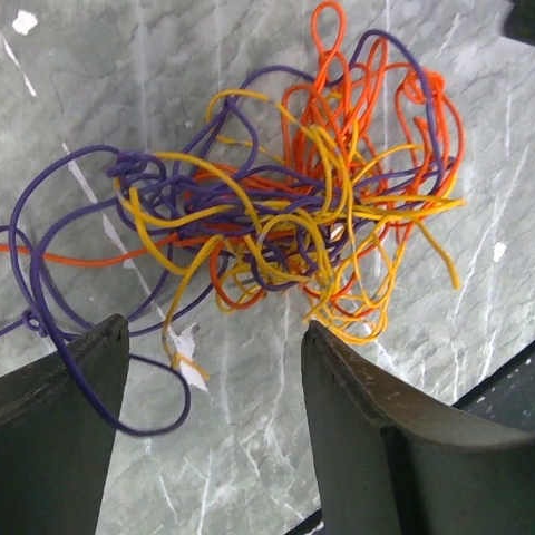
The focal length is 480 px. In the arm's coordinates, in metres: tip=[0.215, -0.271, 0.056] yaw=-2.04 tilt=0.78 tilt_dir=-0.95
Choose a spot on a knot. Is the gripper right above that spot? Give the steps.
Knot: at (30, 322)
Going straight down, the gripper lands at: (172, 291)
Offset right in the image ≈ -0.053 m
Offset up in the image ≈ -0.007 m
Image right, in the arm's axes = (cos(yaw), sin(yaw)) = (cos(-2.04), sin(-2.04)) = (-0.452, -0.892)
Image up, in the arm's axes = (-sin(yaw), cos(yaw)) = (0.892, -0.452)
Move = offset right × image right + offset up × image up = -0.053 × (-0.452, -0.892) + (-0.007) × (0.892, -0.452) = (0.018, 0.050) m
Goal = tip + move = (0.215, -0.271) + (0.018, 0.050) = (0.233, -0.221) m
Distance to move = √(0.018² + 0.050²) = 0.053 m
Lined up (within 0.02 m)? 0.053 ≥ 0.02, so no
